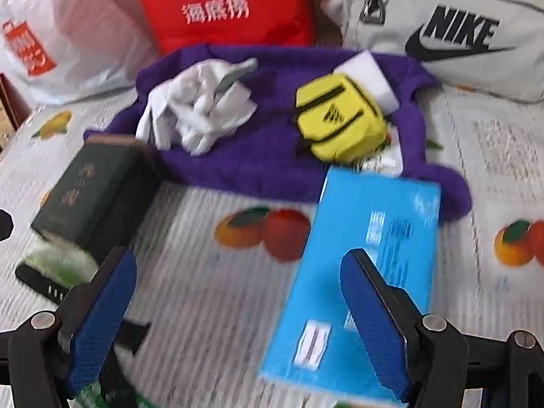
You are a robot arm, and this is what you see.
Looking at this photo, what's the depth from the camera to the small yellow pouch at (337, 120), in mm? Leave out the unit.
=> 315
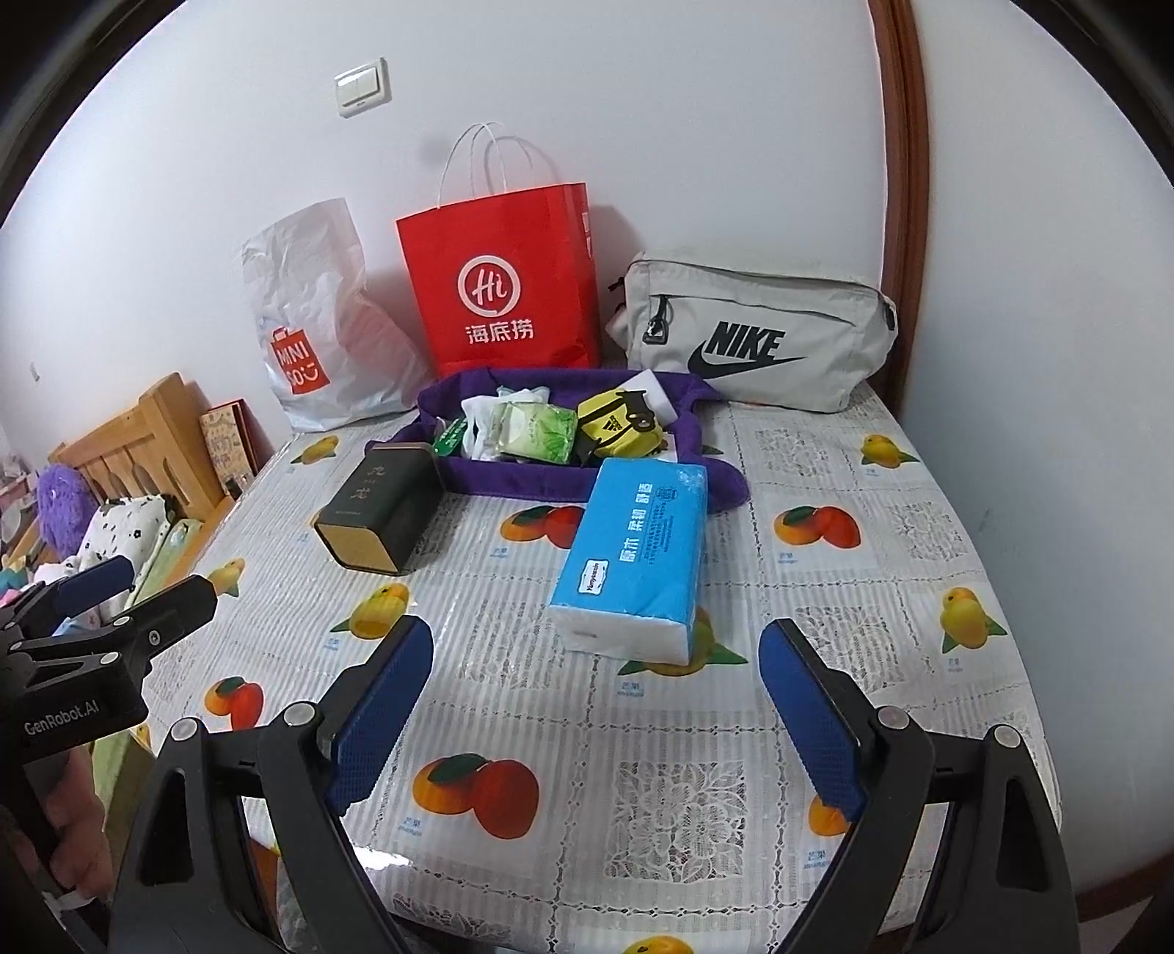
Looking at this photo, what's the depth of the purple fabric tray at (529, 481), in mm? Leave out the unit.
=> 427
